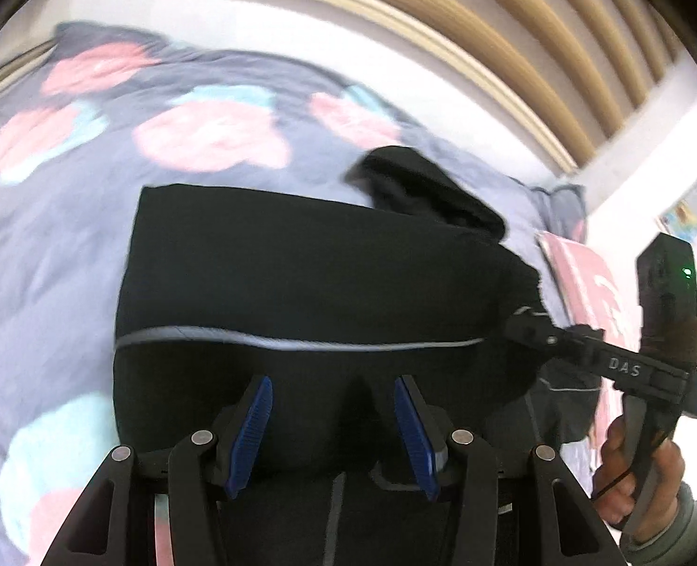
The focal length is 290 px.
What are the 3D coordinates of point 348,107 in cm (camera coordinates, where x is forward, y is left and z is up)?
(57.2, -0.4, 39.8)

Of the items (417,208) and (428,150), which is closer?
(417,208)

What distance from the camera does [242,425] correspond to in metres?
0.08

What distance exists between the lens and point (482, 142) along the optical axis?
76.7 centimetres

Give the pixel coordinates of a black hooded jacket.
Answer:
(304,275)

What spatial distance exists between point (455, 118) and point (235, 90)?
59.8cm

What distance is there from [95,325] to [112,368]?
0.04 metres

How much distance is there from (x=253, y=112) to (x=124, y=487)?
527mm

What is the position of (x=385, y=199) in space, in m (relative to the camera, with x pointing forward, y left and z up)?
(0.412, -0.054, 0.122)

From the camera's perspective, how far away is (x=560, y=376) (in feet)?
1.35

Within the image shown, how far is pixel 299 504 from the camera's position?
0.16 metres

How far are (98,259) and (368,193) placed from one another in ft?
1.23

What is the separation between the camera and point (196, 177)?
295 mm

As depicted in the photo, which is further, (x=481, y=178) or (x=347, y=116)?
(x=481, y=178)

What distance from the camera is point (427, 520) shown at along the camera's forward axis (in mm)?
195

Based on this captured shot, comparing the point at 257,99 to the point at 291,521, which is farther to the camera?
the point at 257,99

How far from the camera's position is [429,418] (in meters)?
0.08

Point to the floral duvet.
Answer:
(60, 228)

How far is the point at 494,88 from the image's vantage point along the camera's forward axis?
58.1 centimetres
